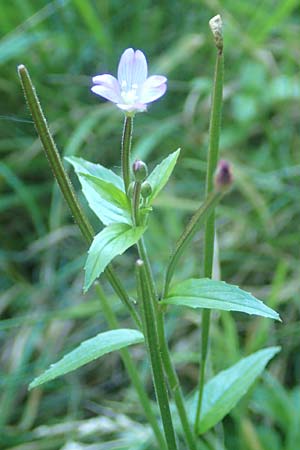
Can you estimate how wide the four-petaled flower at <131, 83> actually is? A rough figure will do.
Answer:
~0.01 m.
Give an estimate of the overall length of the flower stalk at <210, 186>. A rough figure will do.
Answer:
~0.06 m.
